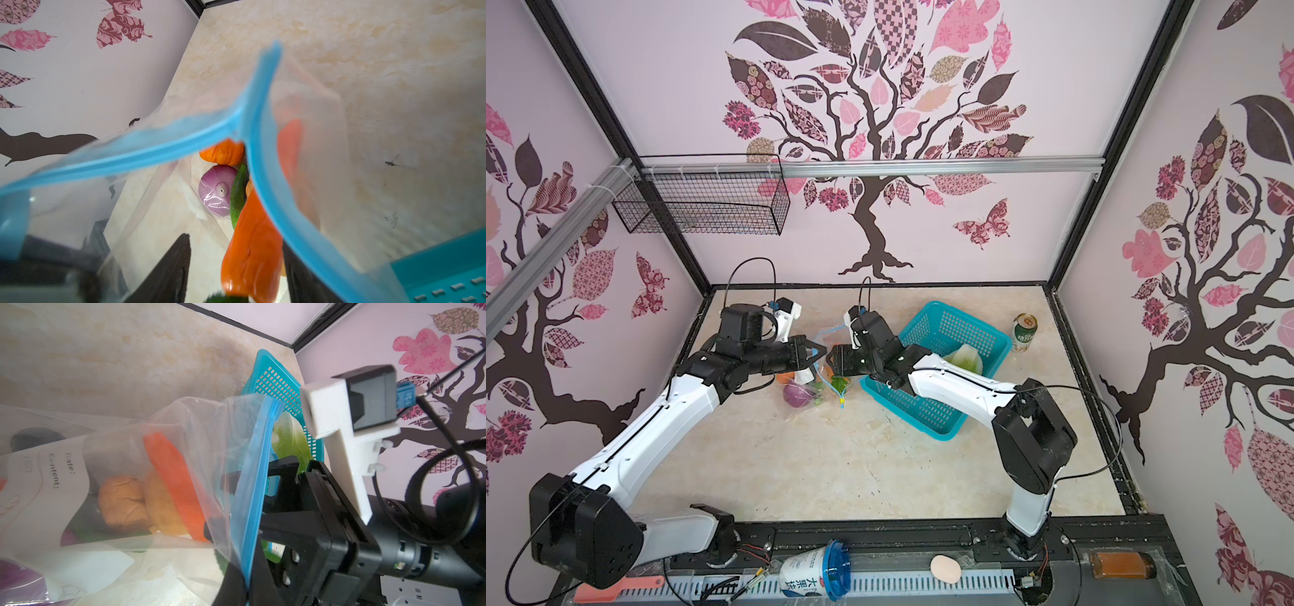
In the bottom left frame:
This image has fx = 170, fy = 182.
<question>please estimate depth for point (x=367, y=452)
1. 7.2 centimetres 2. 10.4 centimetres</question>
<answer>2.</answer>
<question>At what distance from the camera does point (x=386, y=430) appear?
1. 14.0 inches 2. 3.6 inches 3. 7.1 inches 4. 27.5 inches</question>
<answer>2.</answer>
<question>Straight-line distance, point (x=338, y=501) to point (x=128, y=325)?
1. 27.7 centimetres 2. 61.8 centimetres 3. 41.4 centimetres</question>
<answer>3.</answer>
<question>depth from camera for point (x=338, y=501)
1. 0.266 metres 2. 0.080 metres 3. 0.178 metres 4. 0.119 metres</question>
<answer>4.</answer>
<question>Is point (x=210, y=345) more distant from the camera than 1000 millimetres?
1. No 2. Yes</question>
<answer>1.</answer>
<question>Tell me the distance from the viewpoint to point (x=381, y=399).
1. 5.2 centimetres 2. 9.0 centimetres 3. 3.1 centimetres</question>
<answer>2.</answer>
